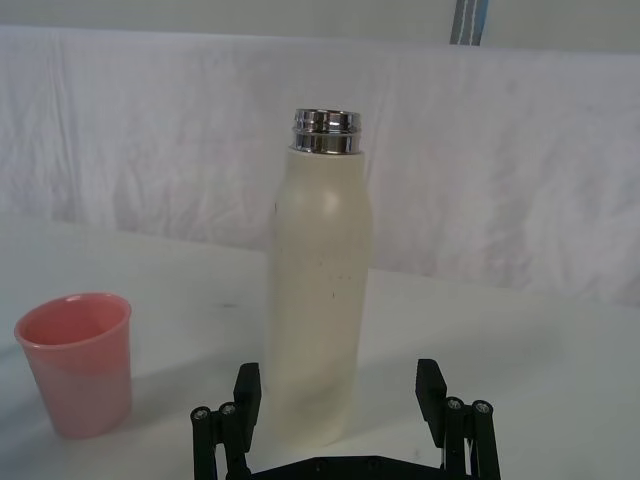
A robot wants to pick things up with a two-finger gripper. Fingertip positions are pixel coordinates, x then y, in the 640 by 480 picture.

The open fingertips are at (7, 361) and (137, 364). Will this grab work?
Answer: Yes

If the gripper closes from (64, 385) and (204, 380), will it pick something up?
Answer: No

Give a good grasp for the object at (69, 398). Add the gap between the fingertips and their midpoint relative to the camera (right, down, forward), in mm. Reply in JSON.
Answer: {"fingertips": [[2, 373], [150, 334]], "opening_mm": 90, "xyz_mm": [-171, 75, 277]}

